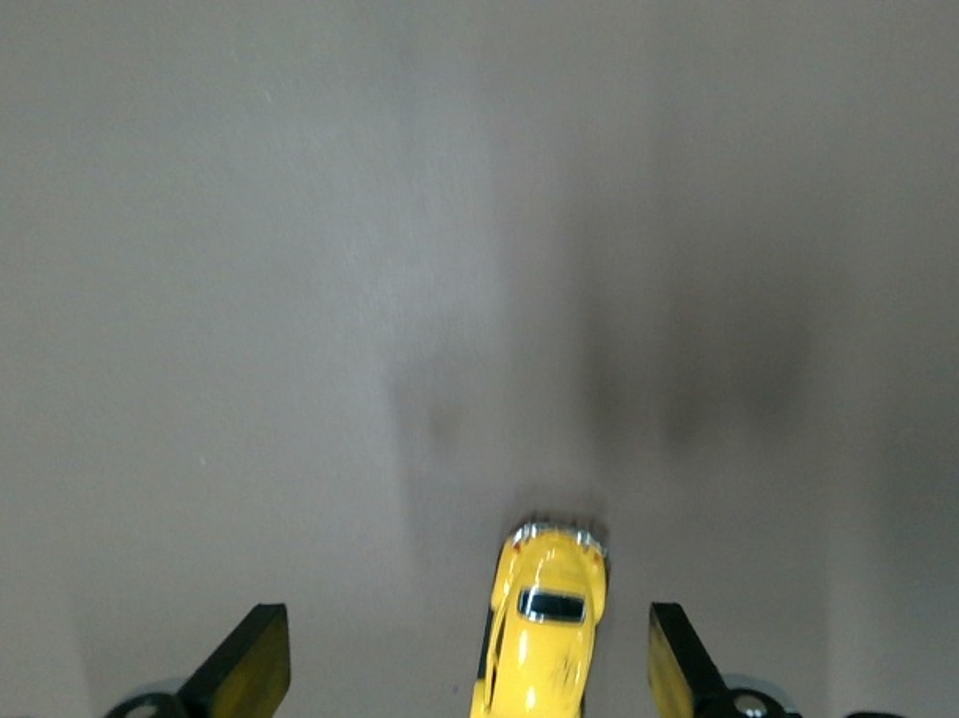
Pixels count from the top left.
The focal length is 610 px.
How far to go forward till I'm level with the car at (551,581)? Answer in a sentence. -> That'd be 2.8 inches.
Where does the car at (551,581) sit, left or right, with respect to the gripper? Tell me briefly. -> Easy: right.
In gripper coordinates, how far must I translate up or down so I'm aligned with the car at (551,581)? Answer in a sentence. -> You'd move 0.8 inches down.
